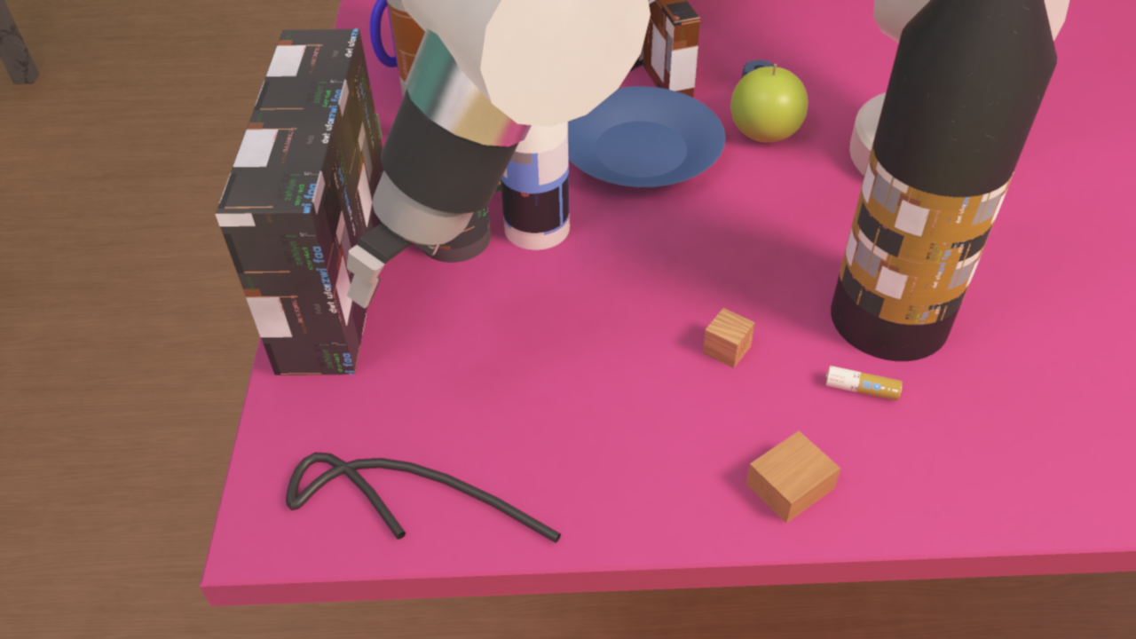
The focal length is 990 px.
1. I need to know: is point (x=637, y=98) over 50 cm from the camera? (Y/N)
Y
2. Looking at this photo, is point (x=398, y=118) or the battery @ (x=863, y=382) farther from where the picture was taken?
battery @ (x=863, y=382)
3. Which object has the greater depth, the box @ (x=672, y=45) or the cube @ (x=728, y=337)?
box
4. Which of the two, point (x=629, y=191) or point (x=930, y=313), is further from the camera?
point (x=629, y=191)
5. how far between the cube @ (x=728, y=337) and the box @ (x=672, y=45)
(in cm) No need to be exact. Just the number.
32
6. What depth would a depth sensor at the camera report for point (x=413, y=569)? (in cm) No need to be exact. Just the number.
61
